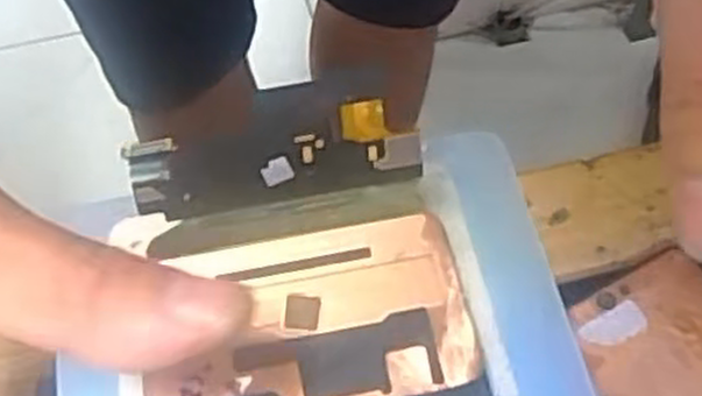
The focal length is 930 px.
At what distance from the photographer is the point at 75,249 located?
0.576 feet

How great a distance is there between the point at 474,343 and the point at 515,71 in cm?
117.9

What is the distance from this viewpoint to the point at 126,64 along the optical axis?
0.712m

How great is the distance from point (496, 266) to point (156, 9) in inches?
21.46

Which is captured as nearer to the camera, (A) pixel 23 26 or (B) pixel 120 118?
(B) pixel 120 118

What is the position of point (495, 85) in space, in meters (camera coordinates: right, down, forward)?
(0.208, -0.162, 1.340)

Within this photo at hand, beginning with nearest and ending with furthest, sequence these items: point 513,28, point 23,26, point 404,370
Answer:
point 404,370 → point 513,28 → point 23,26

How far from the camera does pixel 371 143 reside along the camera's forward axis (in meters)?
0.196

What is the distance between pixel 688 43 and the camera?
0.639 ft

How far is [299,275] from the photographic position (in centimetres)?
20.3

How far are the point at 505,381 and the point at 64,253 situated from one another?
92mm

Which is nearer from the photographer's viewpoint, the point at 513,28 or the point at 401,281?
the point at 401,281

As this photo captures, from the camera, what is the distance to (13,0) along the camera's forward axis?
1.477 m

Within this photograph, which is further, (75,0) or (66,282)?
(75,0)

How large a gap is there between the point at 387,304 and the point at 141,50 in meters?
0.558

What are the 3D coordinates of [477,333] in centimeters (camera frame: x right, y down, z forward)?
(2.6, 2.8, 19.6)

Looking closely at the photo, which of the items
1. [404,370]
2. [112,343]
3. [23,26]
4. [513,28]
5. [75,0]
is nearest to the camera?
[112,343]

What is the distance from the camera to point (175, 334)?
6.72 inches

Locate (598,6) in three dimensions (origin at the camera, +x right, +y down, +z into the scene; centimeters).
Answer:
(35.1, -27.1, 131.5)

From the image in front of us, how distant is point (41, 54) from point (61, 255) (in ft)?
3.942

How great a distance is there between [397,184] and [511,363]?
0.147 ft

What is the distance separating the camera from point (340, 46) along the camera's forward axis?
0.831 m

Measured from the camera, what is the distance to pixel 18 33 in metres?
1.471
